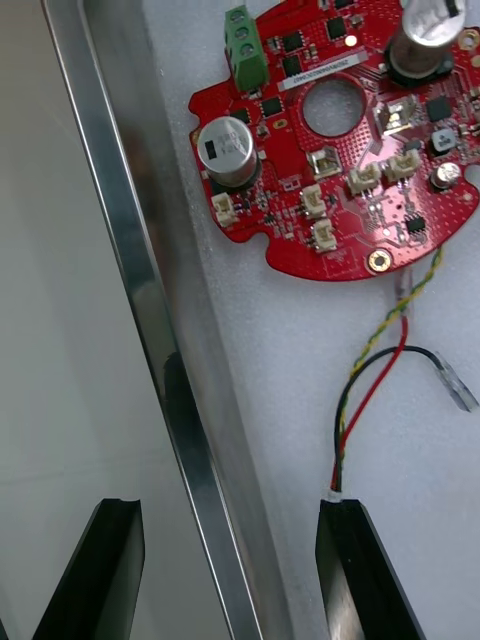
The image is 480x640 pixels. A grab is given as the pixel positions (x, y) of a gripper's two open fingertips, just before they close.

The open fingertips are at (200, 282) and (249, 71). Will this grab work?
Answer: Yes

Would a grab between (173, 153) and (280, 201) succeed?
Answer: Yes

